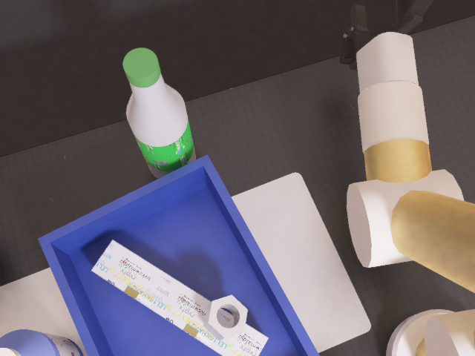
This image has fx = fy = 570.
The nut @ column 214, row 322 sits 575 mm from the camera.
The bottle @ column 156, row 115 sits 545 mm from the camera.
The box @ column 173, row 300 sits 610 mm from the camera.
The point at column 361, row 28 sits 652 mm from the camera.
The point at column 385, row 165 sits 546 mm from the camera.
